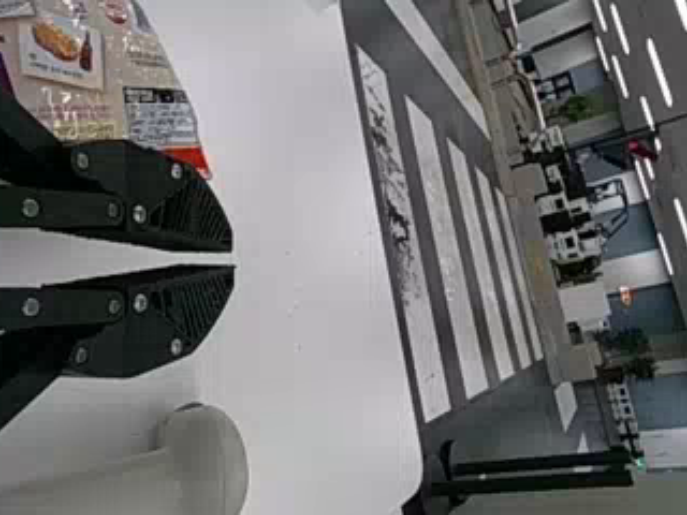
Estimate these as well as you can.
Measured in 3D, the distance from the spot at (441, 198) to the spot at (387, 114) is 0.89 metres.
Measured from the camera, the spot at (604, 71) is 13.15 metres away.
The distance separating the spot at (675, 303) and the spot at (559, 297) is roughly 7.40 metres.
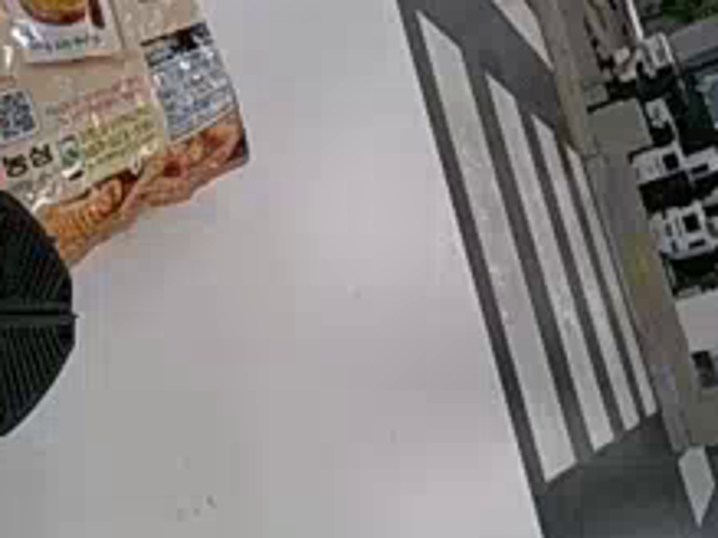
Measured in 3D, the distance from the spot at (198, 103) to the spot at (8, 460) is 0.15 metres.
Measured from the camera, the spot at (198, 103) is 0.27 metres away.
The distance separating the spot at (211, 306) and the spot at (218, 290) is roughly 0.01 metres.
